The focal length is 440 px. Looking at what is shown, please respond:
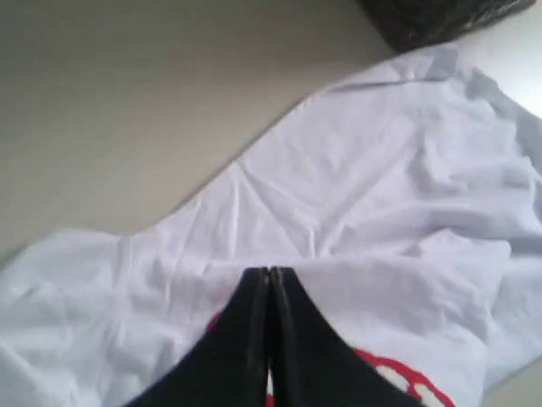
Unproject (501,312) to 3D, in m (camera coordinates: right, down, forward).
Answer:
(0.196, 0.092, 0.386)

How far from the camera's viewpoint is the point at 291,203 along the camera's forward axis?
37.6 cm

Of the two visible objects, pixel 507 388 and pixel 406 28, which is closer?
pixel 507 388

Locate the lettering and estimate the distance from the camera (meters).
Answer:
(403, 377), 0.332 meters

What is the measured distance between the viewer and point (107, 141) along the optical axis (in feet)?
1.162

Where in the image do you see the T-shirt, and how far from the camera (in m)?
(385, 185), 0.408 m

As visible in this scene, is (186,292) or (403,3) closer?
(186,292)

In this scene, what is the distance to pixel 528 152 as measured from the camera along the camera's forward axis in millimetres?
467

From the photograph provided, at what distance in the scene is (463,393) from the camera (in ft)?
1.047

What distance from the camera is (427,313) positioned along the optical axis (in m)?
0.349

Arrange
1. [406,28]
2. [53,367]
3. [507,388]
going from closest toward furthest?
[53,367]
[507,388]
[406,28]

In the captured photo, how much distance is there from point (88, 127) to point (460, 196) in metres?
0.333

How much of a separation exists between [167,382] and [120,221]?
284mm

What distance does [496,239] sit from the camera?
40.0cm

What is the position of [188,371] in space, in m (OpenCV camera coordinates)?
(-0.013, 0.026, 0.071)

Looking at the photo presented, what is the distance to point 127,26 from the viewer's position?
40.0 centimetres

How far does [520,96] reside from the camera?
50.7cm

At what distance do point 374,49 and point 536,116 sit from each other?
18.9cm

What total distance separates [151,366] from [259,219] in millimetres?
133
